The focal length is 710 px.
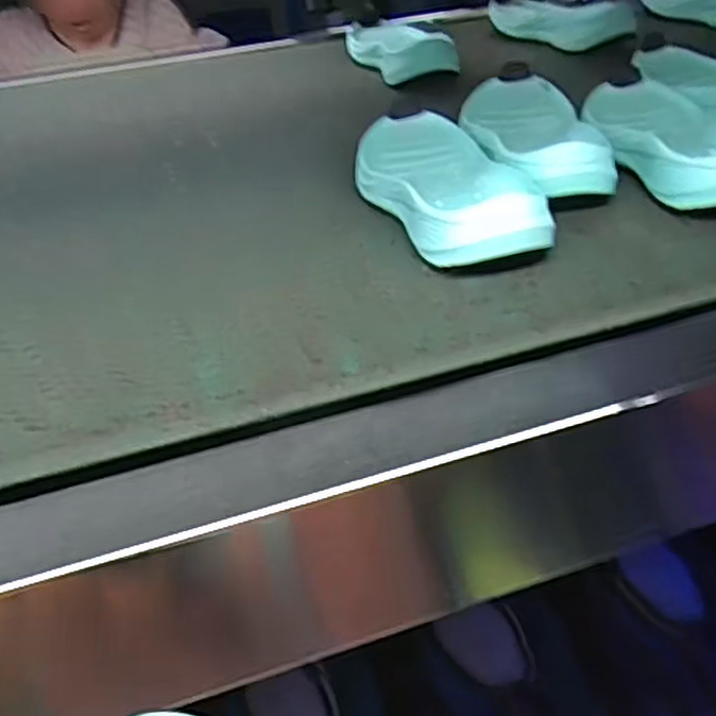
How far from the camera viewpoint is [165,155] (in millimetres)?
588

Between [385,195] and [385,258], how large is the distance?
0.066 m

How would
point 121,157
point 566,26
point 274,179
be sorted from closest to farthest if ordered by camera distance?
1. point 274,179
2. point 121,157
3. point 566,26

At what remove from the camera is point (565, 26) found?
31.53 inches

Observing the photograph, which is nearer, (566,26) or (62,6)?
(566,26)

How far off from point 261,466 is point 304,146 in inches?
14.67

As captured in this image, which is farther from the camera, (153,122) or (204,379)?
(153,122)

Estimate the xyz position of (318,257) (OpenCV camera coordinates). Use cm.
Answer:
(-2.3, -5.8, 41.3)

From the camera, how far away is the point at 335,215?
46.5 cm

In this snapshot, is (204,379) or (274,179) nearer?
(204,379)

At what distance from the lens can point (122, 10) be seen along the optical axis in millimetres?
1298

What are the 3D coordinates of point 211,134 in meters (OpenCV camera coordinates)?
(-0.128, -0.196, 0.626)

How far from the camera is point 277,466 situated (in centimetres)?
27.0

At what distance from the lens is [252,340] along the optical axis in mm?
349

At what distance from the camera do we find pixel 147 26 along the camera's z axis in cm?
132.4

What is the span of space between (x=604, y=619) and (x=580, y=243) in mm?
463

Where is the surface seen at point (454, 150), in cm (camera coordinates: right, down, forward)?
(6.7, -14.6, 50.0)

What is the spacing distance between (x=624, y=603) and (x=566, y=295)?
0.473 meters

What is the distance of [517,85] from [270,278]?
31.9 cm

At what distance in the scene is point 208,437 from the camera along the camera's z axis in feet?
0.968

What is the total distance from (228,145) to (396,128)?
0.505 ft

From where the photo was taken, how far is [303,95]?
0.697 metres

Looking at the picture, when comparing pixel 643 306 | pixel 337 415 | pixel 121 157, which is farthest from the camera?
pixel 121 157
